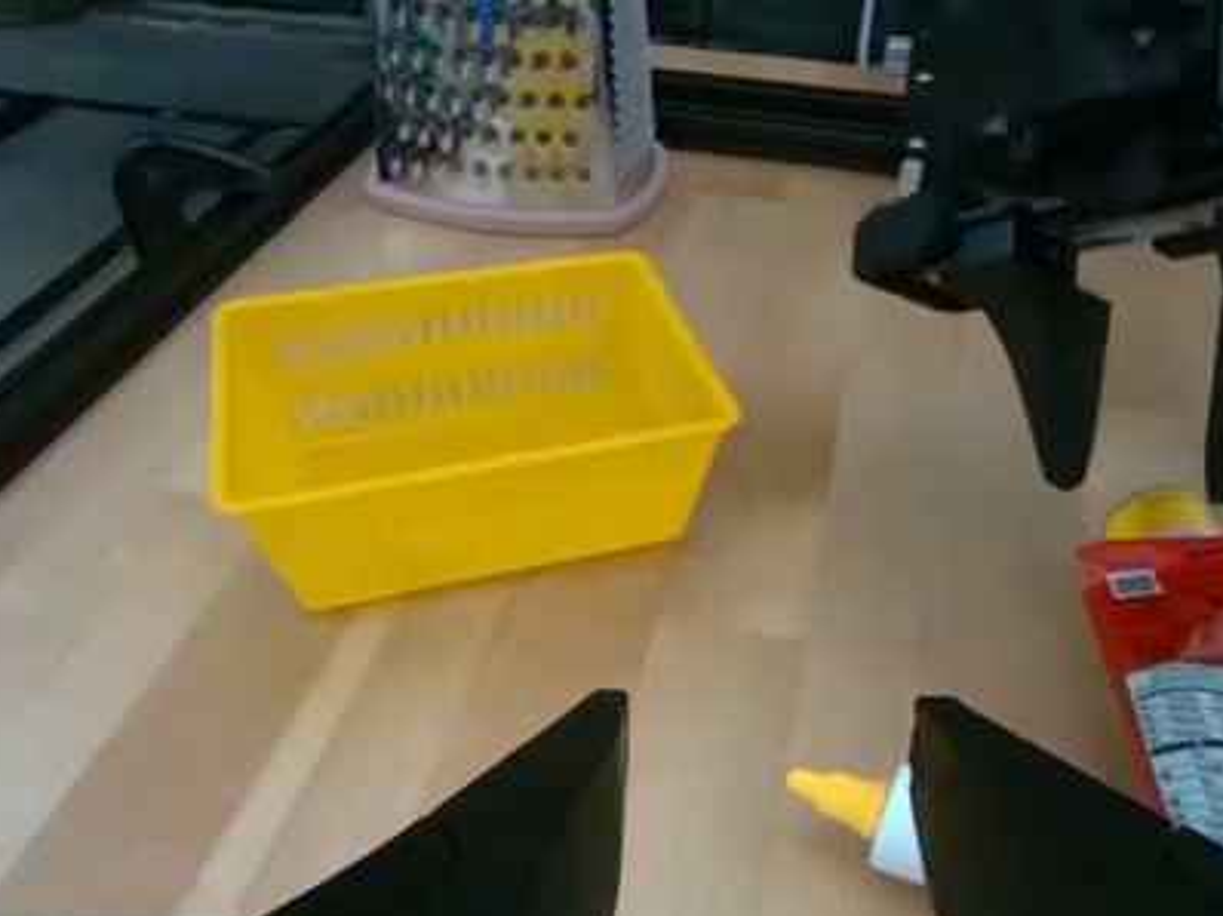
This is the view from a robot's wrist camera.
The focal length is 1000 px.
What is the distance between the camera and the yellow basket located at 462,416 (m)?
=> 0.380
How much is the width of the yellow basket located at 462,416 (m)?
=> 0.153
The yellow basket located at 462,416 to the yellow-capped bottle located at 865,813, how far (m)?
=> 0.220
